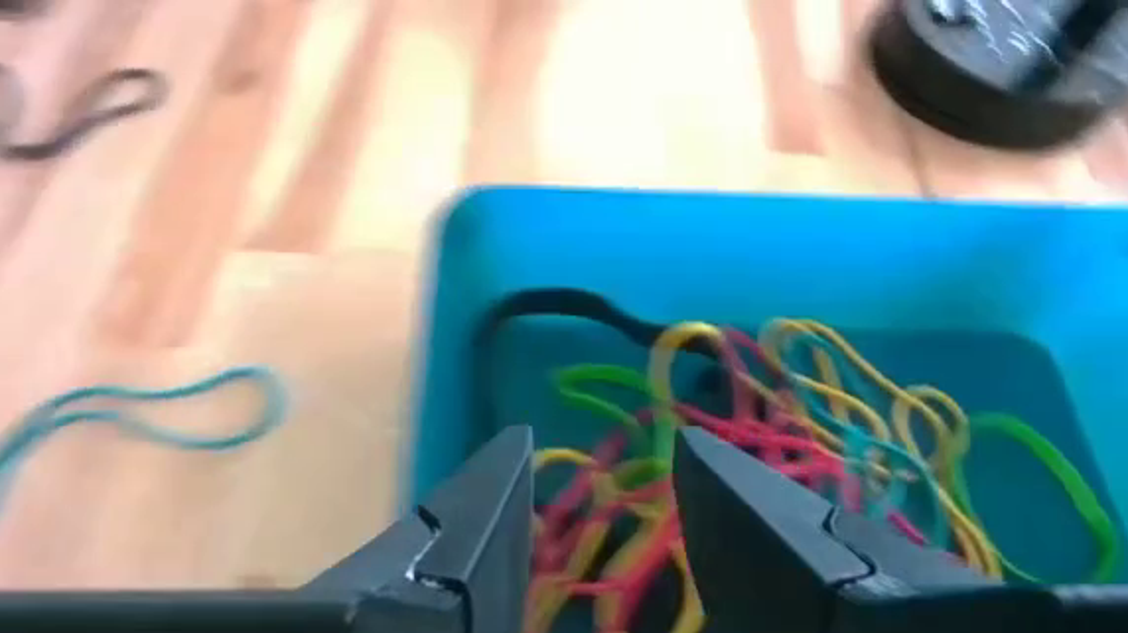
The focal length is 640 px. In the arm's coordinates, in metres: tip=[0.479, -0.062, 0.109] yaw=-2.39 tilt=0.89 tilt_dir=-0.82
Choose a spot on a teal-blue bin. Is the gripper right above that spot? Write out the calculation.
Teal-blue bin: pixel (1014, 304)
Spot straight below the gripper: (592, 572)
Offset right in the picture ≈ 0.168 m
Offset up in the picture ≈ 0.103 m
Picture right, in the arm's axes = (cos(yaw), sin(yaw)) = (cos(-2.39), sin(-2.39)) = (-0.731, -0.683)
Picture up, in the arm's axes = (-sin(yaw), cos(yaw)) = (0.683, -0.731)
Move = offset right × picture right + offset up × picture up = 0.168 × (-0.731, -0.683) + 0.103 × (0.683, -0.731) = (-0.052, -0.190) m
Target = tip + move = (0.479, -0.062) + (-0.052, -0.190) = (0.427, -0.252) m
Length of the move = √((-0.052)² + (-0.190)²) = 0.197 m
Lined up (within 0.02 m)? 0.197 ≥ 0.02, so no
